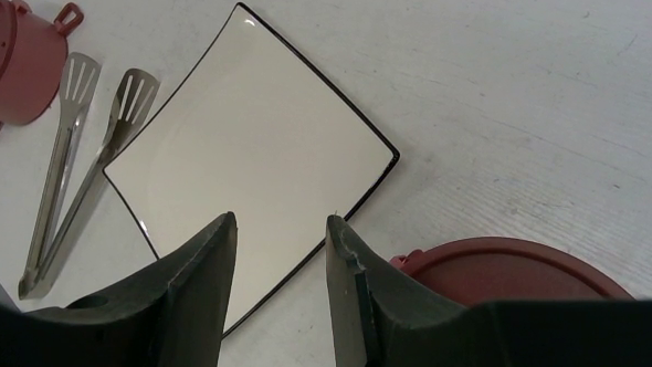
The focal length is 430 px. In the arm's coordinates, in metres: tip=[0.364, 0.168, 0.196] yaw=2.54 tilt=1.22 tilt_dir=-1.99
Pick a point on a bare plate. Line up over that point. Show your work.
Bare plate: at (258, 139)
Spot straight below the gripper: (404, 266)
Offset right in the image ~ -0.112 m
Offset up in the image ~ 0.107 m
Image right, in the arm's axes = (cos(yaw), sin(yaw)) = (cos(2.54), sin(2.54)) = (-0.824, 0.566)
Image up, in the arm's axes = (-sin(yaw), cos(yaw)) = (-0.566, -0.824)
Move = offset right * image right + offset up * image up = -0.112 * (-0.824, 0.566) + 0.107 * (-0.566, -0.824) = (0.032, -0.152) m
Target = tip + move = (0.364, 0.168) + (0.032, -0.152) = (0.396, 0.016) m
Distance to move = sqrt(0.032**2 + (-0.152)**2) = 0.155 m
Lined up to begin with (within 0.02 m)? 0.155 >= 0.02, so no
